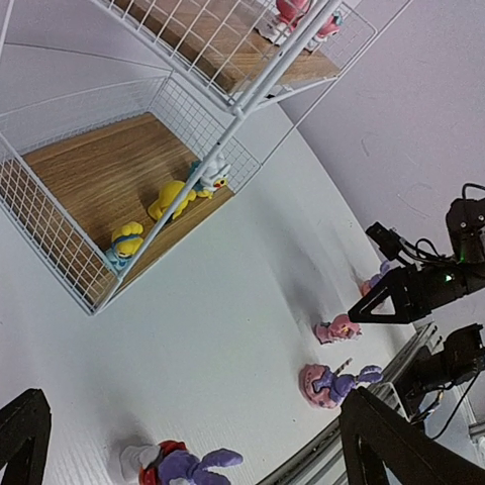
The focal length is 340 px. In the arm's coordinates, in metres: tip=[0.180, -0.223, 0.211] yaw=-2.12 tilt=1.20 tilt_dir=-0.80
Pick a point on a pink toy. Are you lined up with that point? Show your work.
Pink toy: at (342, 328)
Where the gripper would land if lowered straight down: (57, 440)
Gap right in the image ~ 0.328 m
Gap up in the image ~ 0.155 m
Image right, in the arm's axes = (cos(yaw), sin(yaw)) = (cos(-2.12), sin(-2.12)) = (-0.522, -0.853)
Image up, in the arm's axes = (-sin(yaw), cos(yaw)) = (0.853, -0.522)
Move = gap right * image right + gap up * image up = 0.328 * (-0.522, -0.853) + 0.155 * (0.853, -0.522) = (-0.039, -0.361) m
Target = tip + move = (0.180, -0.223) + (-0.039, -0.361) = (0.141, -0.584) m
Distance to move = sqrt((-0.039)**2 + (-0.361)**2) = 0.363 m
Lined up (within 0.02 m)? 0.363 >= 0.02, so no
